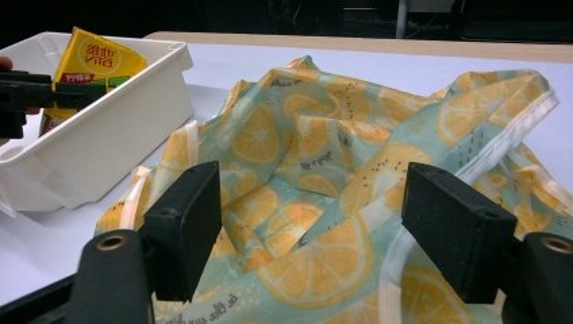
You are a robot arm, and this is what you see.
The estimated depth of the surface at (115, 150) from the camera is 27 cm.
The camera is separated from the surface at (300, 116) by 22 cm.
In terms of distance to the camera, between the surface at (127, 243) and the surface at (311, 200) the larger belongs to the surface at (311, 200).
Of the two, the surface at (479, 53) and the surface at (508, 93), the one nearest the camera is the surface at (508, 93).
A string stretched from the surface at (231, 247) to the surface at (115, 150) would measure 18 cm.
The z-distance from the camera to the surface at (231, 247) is 16 cm.
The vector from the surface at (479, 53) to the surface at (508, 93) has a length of 31 cm.
